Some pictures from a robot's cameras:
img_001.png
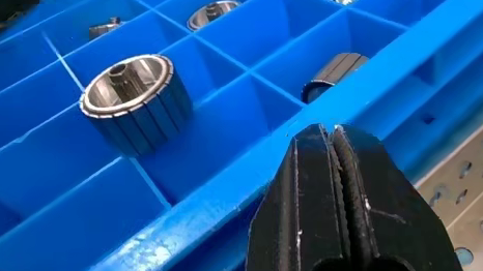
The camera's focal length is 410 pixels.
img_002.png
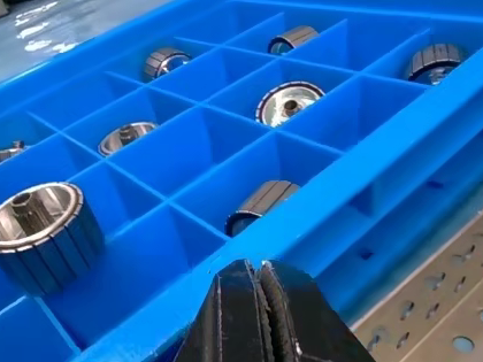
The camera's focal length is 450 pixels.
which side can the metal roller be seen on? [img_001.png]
left
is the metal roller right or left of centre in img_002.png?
left
